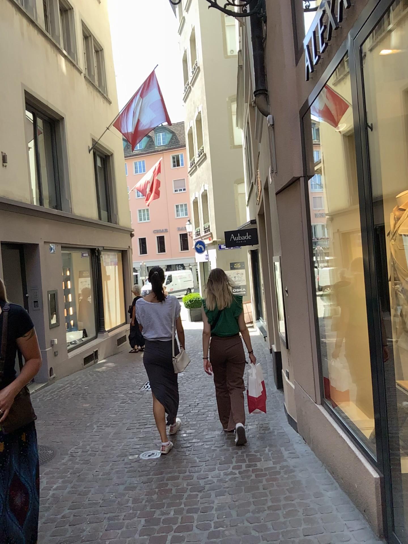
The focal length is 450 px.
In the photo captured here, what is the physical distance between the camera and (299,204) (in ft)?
11.3

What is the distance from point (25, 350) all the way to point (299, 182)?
88.5 inches

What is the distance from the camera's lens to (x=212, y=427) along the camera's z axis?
4.59 meters

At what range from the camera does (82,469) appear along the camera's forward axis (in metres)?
3.80

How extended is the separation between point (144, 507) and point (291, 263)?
2.06m

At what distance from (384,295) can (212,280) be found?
2201mm

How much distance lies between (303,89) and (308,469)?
2.66 metres

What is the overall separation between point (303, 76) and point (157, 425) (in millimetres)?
3145

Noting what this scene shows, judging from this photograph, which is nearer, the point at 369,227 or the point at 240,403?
the point at 369,227

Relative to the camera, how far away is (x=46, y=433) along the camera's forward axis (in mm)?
4914

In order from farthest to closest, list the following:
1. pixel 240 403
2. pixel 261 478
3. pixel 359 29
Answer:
1. pixel 240 403
2. pixel 261 478
3. pixel 359 29

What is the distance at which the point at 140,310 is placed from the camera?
4.16m

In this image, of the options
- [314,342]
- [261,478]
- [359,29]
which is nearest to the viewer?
[359,29]

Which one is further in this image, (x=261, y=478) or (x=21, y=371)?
(x=261, y=478)

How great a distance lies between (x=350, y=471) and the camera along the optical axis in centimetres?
265

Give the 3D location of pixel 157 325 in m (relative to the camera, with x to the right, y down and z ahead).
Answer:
(-0.43, 0.50, 4.12)

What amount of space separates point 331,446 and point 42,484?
2.25 meters

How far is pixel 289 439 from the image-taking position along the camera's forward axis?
3.95 metres

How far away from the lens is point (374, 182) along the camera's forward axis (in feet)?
6.90

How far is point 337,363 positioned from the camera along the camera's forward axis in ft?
14.3

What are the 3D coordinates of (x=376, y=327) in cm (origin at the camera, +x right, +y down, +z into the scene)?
(81, 27, 214)

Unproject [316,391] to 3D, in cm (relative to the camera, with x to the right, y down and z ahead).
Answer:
(88, 95, 360)
